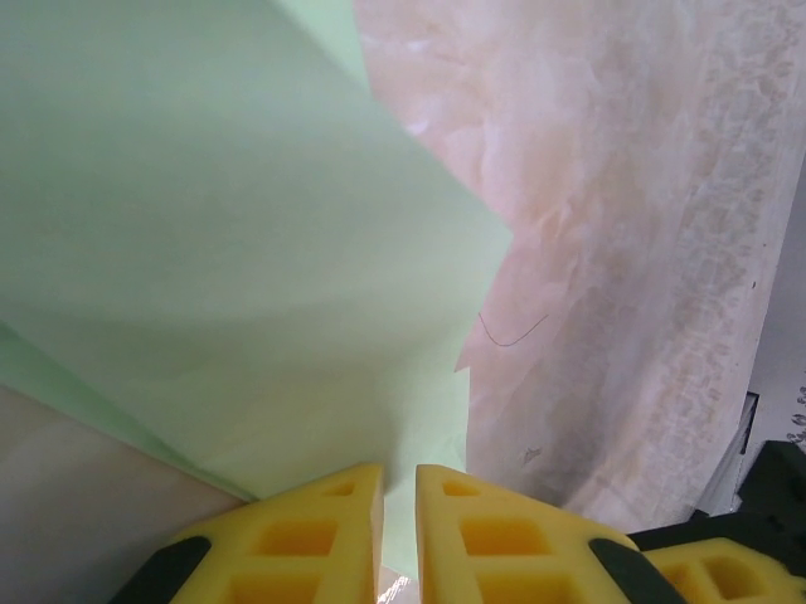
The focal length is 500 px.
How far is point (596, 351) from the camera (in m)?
0.167
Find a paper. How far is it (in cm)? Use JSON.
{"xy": [236, 252], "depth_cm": 6.5}
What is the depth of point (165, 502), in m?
0.066
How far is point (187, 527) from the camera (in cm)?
6.9
